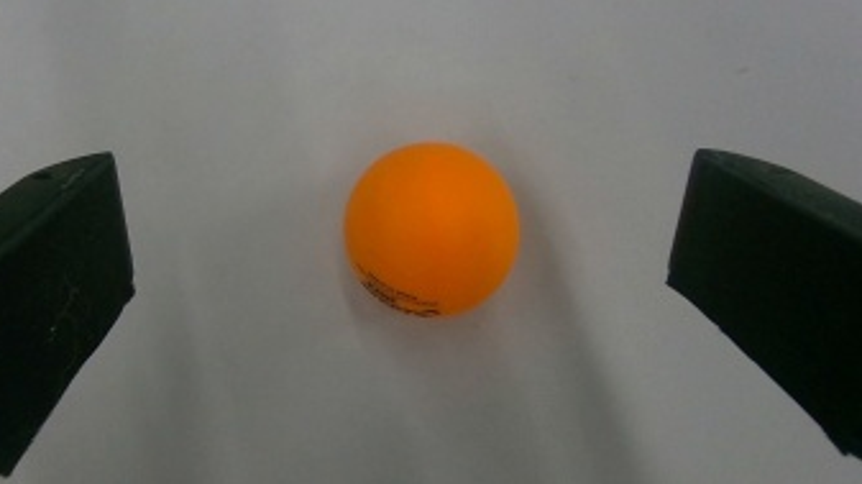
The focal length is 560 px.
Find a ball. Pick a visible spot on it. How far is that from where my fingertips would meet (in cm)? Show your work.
Where the fingertips would meet: at (403, 214), depth ~ 11.2 cm
Ball: at (433, 229), depth ~ 11.3 cm
Forward = object depth - fingertip depth = 11.3 - 11.2 = 0.1 cm
Right of the fingertips ~ 0.6 cm
Down from the fingertips ~ 0.3 cm
Straight-line distance = sqrt(forward**2 + right**2 + down**2) = sqrt(0.1**2 + 0.6**2 + 0.3**2) = 0.7 cm
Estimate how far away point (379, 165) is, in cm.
12.3
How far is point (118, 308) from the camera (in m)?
0.084
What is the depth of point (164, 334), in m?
0.149
